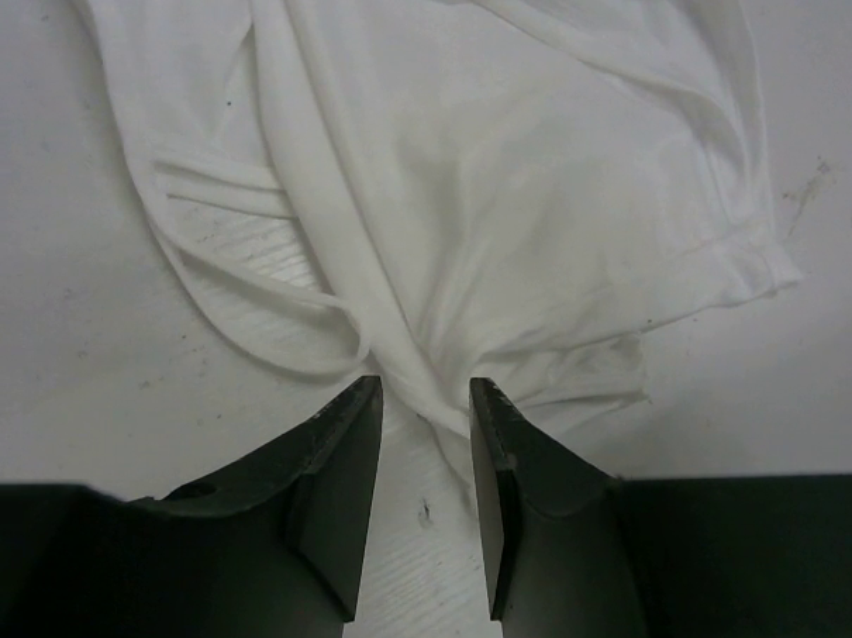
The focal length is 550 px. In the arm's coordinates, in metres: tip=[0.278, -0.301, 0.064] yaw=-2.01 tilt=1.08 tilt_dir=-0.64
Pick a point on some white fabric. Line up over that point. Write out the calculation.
White fabric: at (517, 169)
Where the gripper would land: (376, 397)
Error right in the picture ≈ 0.058 m
Error up in the picture ≈ 0.095 m
Picture right, in the arm's axes = (cos(yaw), sin(yaw)) = (cos(-2.01), sin(-2.01)) = (-0.425, -0.905)
Picture up, in the arm's axes = (-sin(yaw), cos(yaw)) = (0.905, -0.425)
Move = error right × picture right + error up × picture up = 0.058 × (-0.425, -0.905) + 0.095 × (0.905, -0.425) = (0.061, -0.093) m
New position = tip + move = (0.278, -0.301) + (0.061, -0.093) = (0.339, -0.394) m
Length of the move = √(0.061² + (-0.093)²) = 0.111 m
Lined up before moving (within 0.02 m)? 0.111 ≥ 0.02, so no
